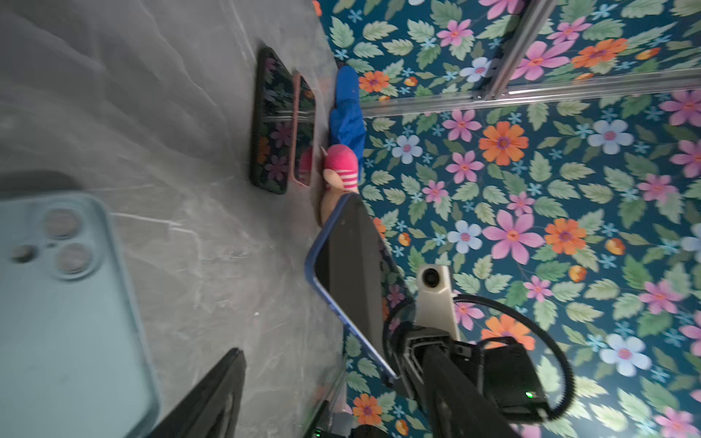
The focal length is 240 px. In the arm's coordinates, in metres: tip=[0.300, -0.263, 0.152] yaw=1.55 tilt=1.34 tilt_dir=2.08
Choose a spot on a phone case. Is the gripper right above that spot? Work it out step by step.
Phone case: pixel (76, 375)
Where the gripper would land: (80, 328)
Error right in the image ≈ -0.001 m
Error up in the image ≈ -0.023 m
Image right, in the arm's axes = (cos(yaw), sin(yaw)) = (cos(1.55), sin(1.55)) = (0.021, 1.000)
Image up, in the arm's axes = (-sin(yaw), cos(yaw)) = (-1.000, 0.021)
Move = error right × image right + error up × image up = -0.001 × (0.021, 1.000) + (-0.023) × (-1.000, 0.021) = (0.023, -0.001) m
Goal = tip + move = (0.300, -0.263) + (0.023, -0.001) = (0.323, -0.264) m
Length of the move = √(0.023² + (-0.001)²) = 0.023 m
Lined up (within 0.02 m)? 0.023 ≥ 0.02, so no
